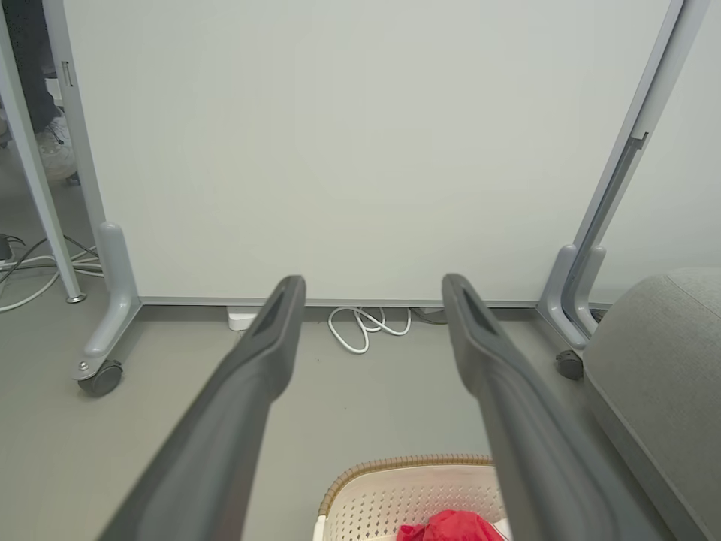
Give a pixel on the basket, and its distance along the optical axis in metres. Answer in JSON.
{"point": [393, 488], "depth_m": 0.442}
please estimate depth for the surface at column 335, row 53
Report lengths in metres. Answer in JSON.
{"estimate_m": 0.571}
